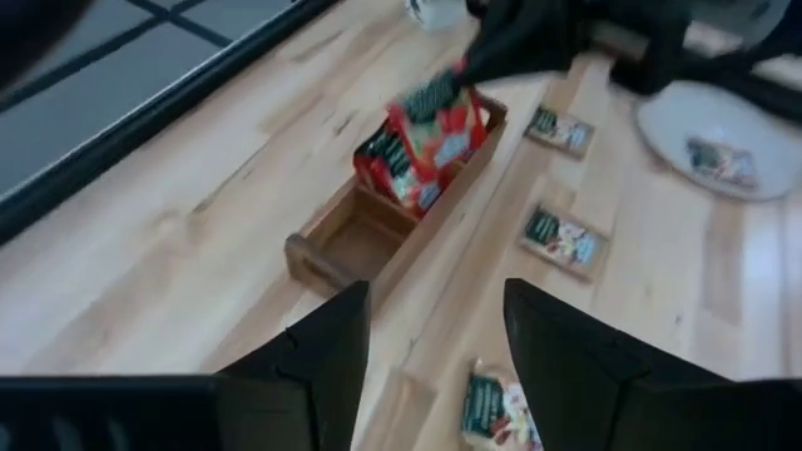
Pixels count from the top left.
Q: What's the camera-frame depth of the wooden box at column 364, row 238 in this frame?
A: ~14.3 inches.
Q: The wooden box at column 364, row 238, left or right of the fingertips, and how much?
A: Left 1.8 inches.
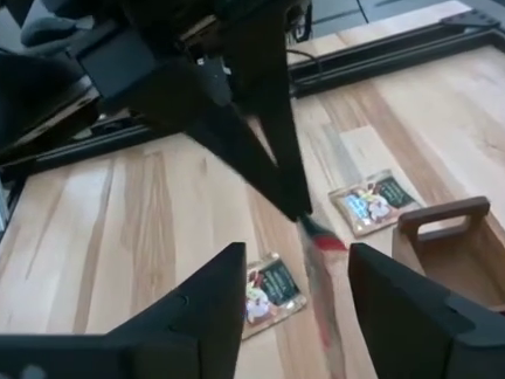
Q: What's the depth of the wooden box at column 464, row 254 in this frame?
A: ~12.5 inches.
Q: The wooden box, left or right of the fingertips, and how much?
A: Right 6.3 inches.
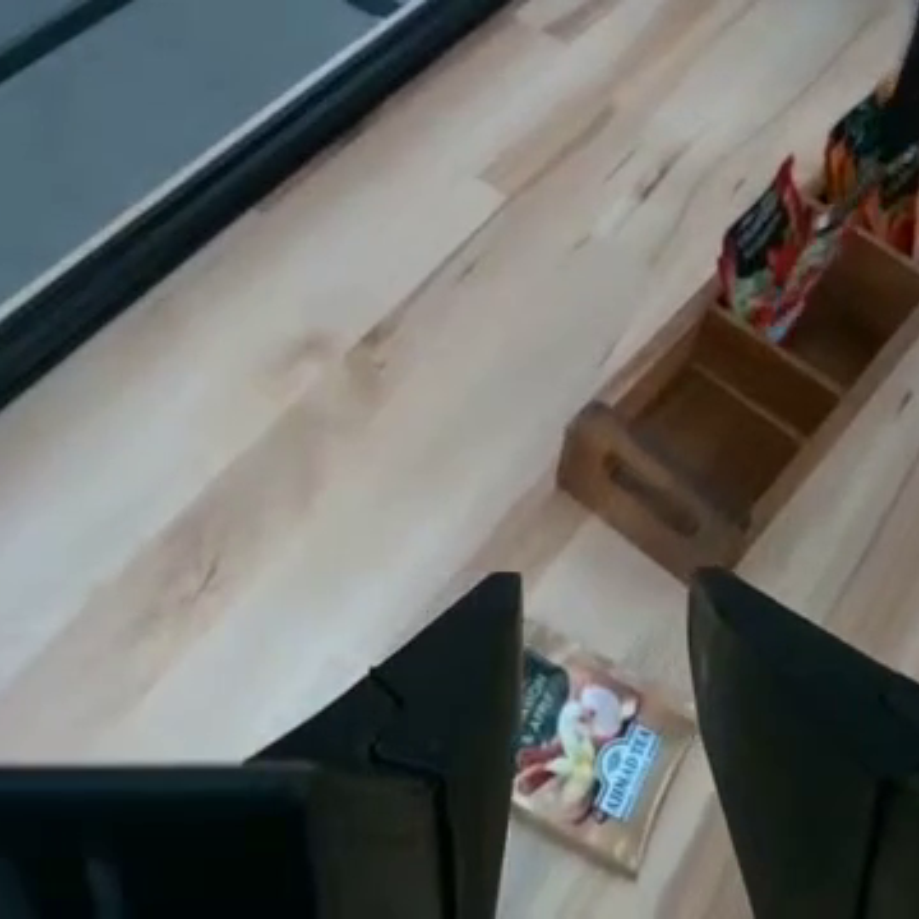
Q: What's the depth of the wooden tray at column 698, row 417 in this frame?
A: ~13.9 inches.
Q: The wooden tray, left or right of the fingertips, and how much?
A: Right 2.3 inches.
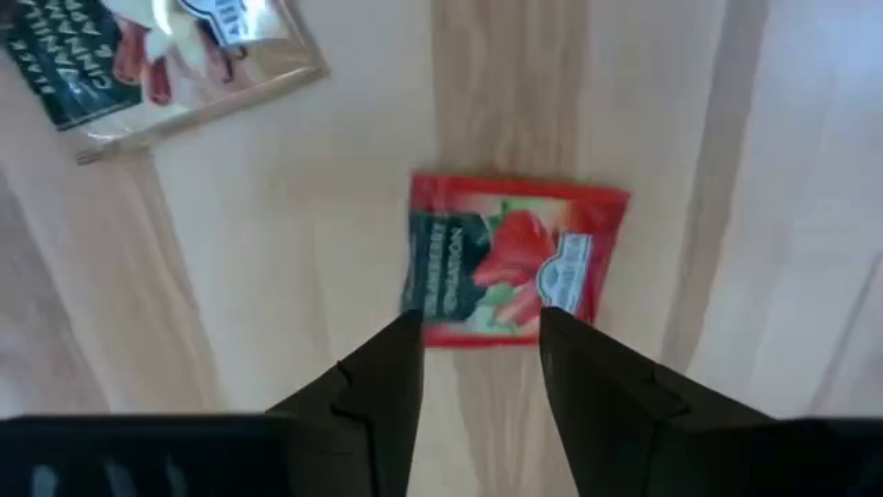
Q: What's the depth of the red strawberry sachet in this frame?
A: ~6.2 inches.
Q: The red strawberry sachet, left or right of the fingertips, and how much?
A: Right 0.5 inches.
